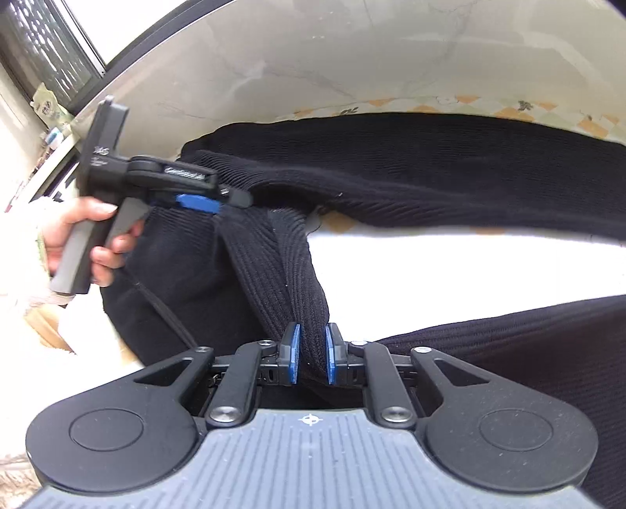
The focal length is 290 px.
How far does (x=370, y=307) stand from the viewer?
0.235m

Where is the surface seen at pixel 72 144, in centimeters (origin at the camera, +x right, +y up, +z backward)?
(-91.6, 44.6, -77.8)

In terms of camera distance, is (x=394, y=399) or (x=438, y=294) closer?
(x=394, y=399)

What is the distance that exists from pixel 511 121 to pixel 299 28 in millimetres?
358

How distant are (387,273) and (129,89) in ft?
2.339

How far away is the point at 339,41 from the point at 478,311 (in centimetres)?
43.3

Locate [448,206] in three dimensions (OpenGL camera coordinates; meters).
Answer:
(0.130, 0.050, -0.248)

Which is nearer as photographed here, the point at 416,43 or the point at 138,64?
the point at 416,43

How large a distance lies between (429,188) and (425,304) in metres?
0.126

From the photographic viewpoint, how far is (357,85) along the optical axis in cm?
43.2

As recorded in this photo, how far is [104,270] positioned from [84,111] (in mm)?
883

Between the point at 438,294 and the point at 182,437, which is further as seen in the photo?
the point at 438,294

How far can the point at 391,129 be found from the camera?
1.191 ft

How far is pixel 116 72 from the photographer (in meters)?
0.537

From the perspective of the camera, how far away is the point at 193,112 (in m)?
0.559

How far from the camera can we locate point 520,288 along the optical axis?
0.194 meters

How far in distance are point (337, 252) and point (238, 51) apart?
1.400 ft

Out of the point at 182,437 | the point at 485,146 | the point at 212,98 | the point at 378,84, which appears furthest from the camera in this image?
the point at 212,98

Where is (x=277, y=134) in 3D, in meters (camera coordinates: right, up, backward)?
(-0.052, 0.205, -0.445)

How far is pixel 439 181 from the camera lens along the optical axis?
280 mm

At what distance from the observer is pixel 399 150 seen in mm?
333

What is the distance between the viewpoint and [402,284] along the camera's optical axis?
0.237 meters

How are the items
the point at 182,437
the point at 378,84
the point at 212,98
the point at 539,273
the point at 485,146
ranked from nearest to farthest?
1. the point at 182,437
2. the point at 539,273
3. the point at 485,146
4. the point at 378,84
5. the point at 212,98
